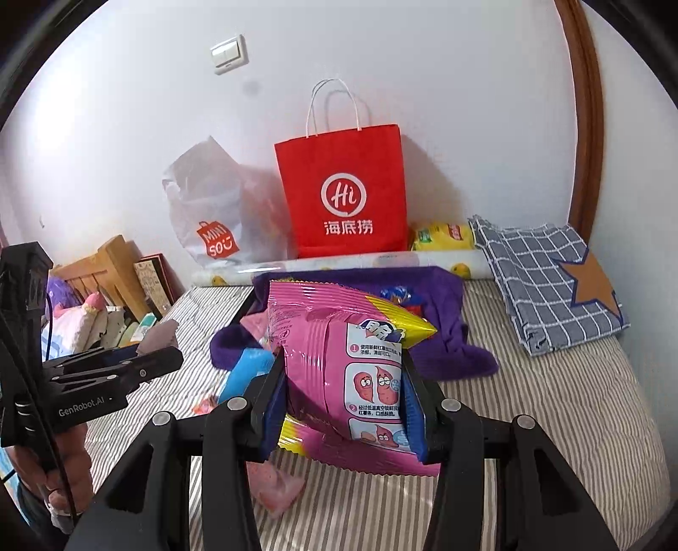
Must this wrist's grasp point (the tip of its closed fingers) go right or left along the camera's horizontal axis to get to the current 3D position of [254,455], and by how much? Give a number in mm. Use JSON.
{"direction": "left", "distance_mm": 28}

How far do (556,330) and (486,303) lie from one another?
0.134m

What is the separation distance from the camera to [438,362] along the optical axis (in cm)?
27.6

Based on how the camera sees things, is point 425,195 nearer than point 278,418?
No

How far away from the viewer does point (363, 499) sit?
0.606 ft

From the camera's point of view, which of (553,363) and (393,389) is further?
(553,363)

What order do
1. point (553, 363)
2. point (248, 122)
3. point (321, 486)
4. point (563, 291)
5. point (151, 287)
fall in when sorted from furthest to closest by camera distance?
point (151, 287) → point (248, 122) → point (563, 291) → point (553, 363) → point (321, 486)

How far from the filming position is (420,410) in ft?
0.252

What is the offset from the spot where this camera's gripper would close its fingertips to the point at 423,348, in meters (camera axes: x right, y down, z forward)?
(0.102, 0.041, 0.195)

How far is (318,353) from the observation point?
0.103m

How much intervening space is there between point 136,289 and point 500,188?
47.64 inches

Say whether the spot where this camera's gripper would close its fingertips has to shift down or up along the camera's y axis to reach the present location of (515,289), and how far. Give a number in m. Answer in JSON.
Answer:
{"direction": "up", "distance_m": 0.035}

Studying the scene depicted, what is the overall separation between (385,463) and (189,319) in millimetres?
497

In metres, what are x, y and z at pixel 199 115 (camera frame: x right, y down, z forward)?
(-0.352, -0.421, 0.456)

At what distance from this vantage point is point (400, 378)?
0.101 m

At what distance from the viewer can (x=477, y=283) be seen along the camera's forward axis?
437 millimetres

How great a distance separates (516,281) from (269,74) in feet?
2.006

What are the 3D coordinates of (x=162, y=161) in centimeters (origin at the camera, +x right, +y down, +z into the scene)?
(-51.2, -35.7, 53.8)

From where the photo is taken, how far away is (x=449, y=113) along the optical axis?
40.6cm

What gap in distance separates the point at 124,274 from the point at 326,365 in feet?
3.344

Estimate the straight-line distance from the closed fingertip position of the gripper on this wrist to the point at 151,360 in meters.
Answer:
0.133

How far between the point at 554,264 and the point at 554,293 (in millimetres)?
88

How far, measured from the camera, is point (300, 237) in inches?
20.66

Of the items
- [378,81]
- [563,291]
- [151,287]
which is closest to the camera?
[563,291]

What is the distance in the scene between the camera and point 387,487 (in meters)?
0.192

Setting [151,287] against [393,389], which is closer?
[393,389]

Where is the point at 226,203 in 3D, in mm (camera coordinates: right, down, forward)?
(-228, -165, 451)
